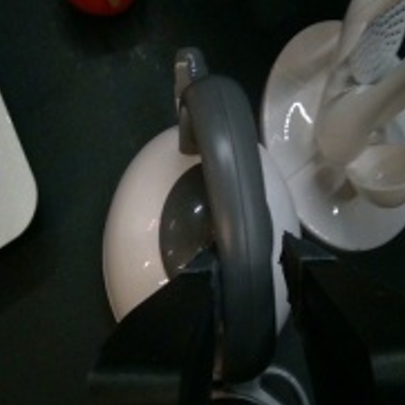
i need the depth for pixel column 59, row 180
23.0 centimetres.
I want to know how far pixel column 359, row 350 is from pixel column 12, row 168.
18.8 centimetres.
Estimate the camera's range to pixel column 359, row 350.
7.2 centimetres.
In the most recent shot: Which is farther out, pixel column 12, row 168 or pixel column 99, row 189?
Pixel column 99, row 189.
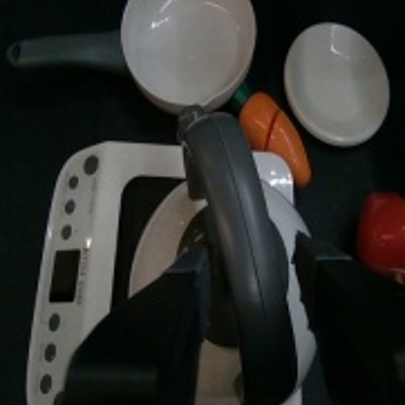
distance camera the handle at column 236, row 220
11.9 centimetres.
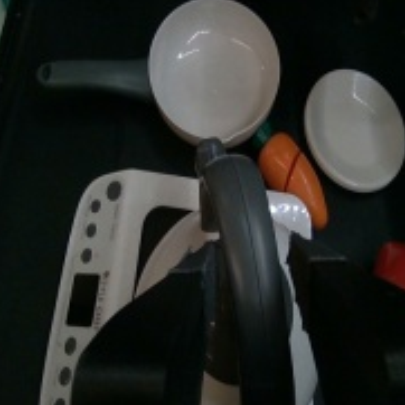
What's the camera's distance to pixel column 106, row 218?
26.3 centimetres.
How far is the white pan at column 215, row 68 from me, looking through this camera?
32.7 centimetres.
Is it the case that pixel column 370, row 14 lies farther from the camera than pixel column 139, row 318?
Yep.
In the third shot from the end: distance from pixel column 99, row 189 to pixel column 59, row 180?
2.5 centimetres.
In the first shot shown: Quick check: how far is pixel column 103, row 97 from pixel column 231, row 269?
16.3 centimetres.
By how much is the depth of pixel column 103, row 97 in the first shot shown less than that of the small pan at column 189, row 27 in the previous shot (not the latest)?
8.3 centimetres.
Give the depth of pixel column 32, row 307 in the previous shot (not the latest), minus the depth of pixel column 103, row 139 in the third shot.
-5.1 centimetres.
